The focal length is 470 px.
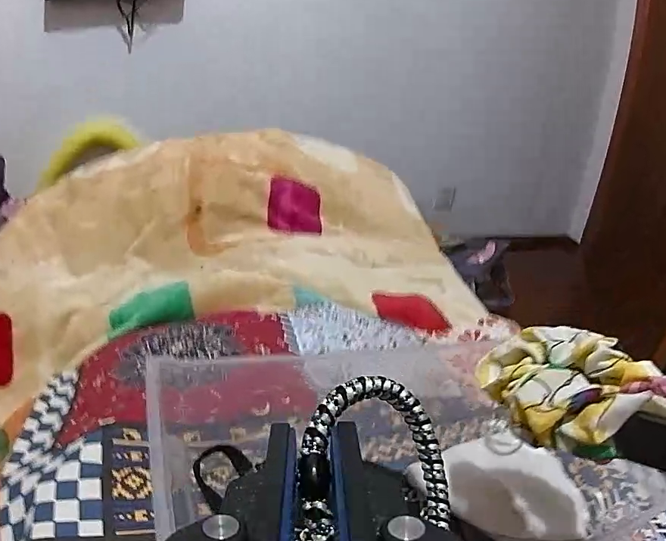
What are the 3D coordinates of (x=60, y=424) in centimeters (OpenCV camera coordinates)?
(-21.8, 11.8, 30.9)

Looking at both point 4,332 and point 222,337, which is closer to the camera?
point 222,337

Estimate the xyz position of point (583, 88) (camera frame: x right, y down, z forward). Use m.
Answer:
(1.163, -0.873, 1.827)

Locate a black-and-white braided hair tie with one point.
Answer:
[394, 415]

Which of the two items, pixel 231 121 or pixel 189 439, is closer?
pixel 189 439

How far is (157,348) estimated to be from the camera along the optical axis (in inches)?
14.95

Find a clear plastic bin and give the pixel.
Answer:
(232, 372)

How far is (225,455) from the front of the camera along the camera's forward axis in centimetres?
25.4

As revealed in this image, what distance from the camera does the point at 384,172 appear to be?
0.85 m

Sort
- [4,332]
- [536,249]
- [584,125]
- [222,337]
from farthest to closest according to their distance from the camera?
[536,249]
[584,125]
[4,332]
[222,337]

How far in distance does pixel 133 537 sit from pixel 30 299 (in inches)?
15.95

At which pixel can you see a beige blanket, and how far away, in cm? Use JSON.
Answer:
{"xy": [194, 224], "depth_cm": 61.7}

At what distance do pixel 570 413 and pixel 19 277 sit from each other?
2.022 ft

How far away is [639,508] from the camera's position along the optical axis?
18.5 cm

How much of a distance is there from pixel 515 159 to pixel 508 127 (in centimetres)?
16.2

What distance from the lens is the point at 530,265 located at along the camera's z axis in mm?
2041

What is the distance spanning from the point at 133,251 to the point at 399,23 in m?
1.28

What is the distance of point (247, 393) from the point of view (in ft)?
0.88

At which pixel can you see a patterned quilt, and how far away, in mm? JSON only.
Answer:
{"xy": [66, 483], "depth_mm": 220}

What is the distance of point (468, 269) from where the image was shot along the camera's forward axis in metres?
1.46

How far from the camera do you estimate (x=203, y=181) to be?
64.0 centimetres
